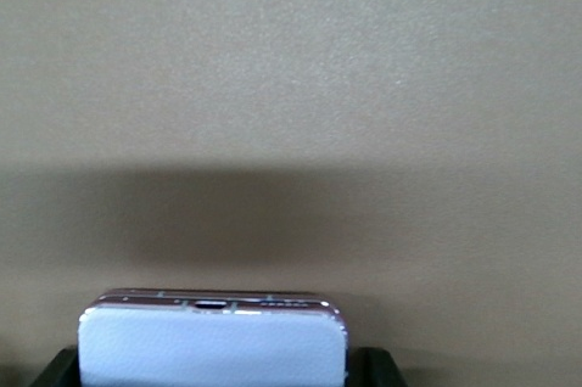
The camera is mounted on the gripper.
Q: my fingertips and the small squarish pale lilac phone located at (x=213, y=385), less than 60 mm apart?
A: yes
